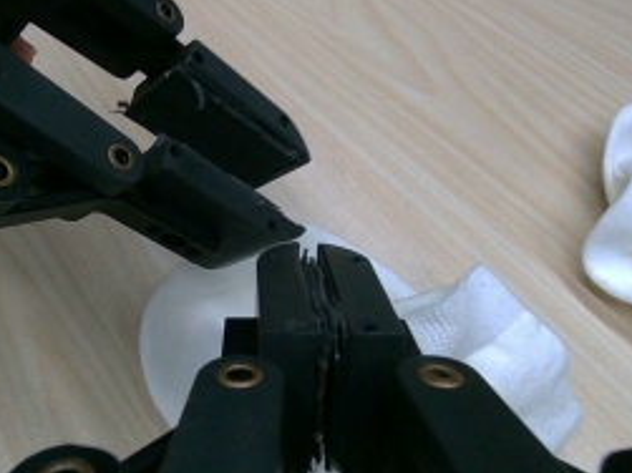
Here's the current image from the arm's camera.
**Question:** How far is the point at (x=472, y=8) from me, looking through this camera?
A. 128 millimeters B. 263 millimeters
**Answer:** B

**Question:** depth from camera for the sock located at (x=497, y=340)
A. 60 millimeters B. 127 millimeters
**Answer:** B

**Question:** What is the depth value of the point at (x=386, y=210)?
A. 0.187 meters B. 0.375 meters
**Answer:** A

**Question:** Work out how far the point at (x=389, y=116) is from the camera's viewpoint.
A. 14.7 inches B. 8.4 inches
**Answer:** B

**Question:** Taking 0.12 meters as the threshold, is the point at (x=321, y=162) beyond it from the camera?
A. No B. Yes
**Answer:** B

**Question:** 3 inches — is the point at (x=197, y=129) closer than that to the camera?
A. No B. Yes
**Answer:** A

